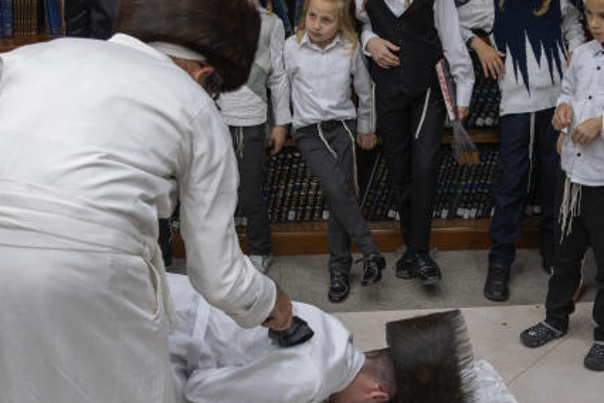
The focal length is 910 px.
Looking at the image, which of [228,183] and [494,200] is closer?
[228,183]

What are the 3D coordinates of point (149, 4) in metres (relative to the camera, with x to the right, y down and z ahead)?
(-0.29, -0.37, 1.80)

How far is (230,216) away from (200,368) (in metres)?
0.62

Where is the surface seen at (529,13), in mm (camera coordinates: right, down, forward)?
(828, -680, 3332)

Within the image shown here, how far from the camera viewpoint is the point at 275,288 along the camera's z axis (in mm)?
1879

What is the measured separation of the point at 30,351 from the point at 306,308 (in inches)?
33.8

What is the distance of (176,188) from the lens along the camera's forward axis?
1.77 metres

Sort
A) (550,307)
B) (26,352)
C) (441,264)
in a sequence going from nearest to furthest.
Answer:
(26,352)
(550,307)
(441,264)

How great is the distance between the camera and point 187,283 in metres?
2.38

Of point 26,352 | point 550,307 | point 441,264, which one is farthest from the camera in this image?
point 441,264

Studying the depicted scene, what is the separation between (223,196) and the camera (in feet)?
5.76

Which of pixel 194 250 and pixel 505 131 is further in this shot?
pixel 505 131

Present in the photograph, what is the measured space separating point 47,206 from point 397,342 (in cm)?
104

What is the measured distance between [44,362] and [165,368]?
0.76ft

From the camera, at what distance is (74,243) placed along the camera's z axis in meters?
1.58

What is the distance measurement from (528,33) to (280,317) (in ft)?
6.07

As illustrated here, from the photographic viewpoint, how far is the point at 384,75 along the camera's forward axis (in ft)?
11.2

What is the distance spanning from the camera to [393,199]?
390 cm

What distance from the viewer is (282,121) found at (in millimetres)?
3556

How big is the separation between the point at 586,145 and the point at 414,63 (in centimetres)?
79

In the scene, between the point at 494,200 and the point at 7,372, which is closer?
the point at 7,372

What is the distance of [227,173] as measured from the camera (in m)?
1.76

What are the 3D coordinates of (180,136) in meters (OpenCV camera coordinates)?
(-0.22, -0.12, 1.70)
